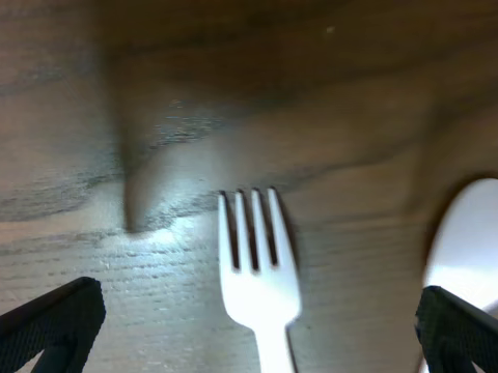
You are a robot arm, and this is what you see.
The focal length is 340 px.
- Should the TCP slide left or right to align with the white spoon?
- right
- What is the depth gap between the gripper fingertips and the white spoon, along the approach direction only?
- 23 millimeters
- Is the white fork still farther away than 35 millimeters along the line the tool tip is pointing? Yes or no?
- no
